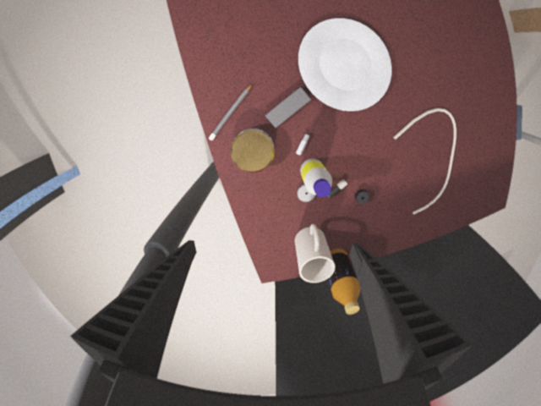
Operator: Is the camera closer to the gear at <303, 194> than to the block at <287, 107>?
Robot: no
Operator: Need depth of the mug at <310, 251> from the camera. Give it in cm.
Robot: 45 centimeters
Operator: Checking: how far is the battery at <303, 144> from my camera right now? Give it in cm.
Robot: 43 centimeters
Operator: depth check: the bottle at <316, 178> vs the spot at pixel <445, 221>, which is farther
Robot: the spot at pixel <445, 221>
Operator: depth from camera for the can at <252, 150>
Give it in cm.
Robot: 41 centimeters
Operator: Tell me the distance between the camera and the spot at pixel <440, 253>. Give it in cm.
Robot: 72 centimeters
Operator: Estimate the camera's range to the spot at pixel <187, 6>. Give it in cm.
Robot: 30 centimeters
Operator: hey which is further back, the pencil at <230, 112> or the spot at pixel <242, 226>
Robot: the spot at pixel <242, 226>
